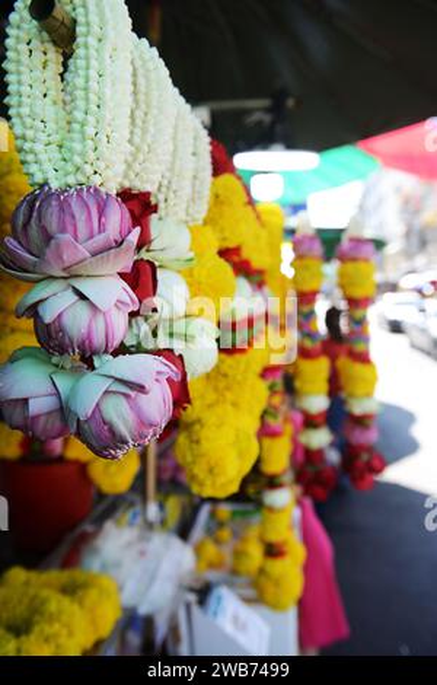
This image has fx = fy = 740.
1. larger object among the pink lotus flower @ 79,314 and the orange marigold garland @ 310,368?
orange marigold garland
2. How far off is the white flower garland @ 143,117 from the orange marigold garland @ 310,368? (Unit: mm) No need to be exact. Digits only.
769
3. Could you tell me the width of the orange marigold garland @ 310,368? (Unit: mm) No need to be exact. Digits only.
54
4. distance from camera to the white flower garland @ 143,117? (Unit: mm) No need to be exact. Digits only.
495
